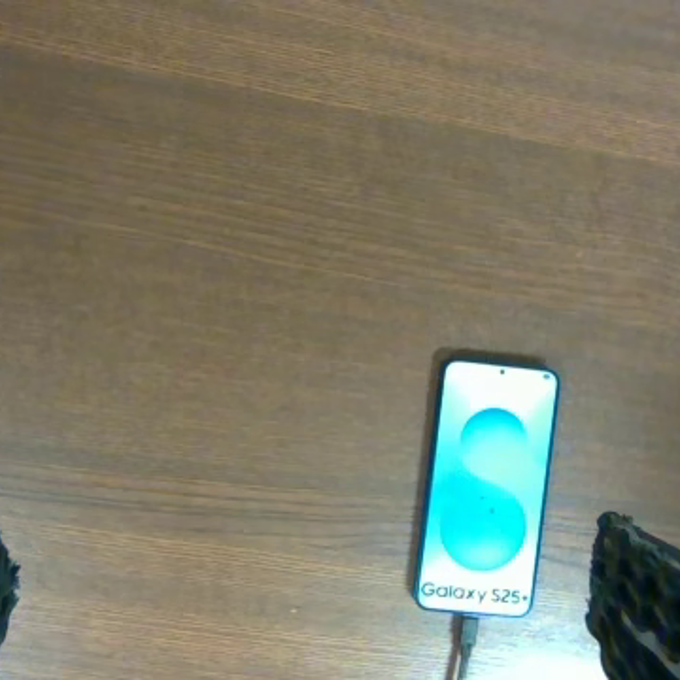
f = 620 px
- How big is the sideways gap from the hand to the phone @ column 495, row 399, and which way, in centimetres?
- Right: 11.9 cm
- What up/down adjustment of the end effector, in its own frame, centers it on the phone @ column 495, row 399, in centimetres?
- Down: 12.8 cm
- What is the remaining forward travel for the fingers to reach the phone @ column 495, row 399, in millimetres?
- 256 mm
